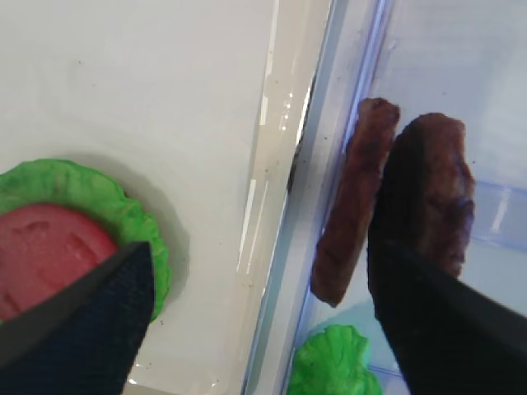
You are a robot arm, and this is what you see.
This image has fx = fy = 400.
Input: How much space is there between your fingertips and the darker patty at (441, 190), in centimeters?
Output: Approx. 6.2cm
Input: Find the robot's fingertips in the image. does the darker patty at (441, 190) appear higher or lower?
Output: Higher
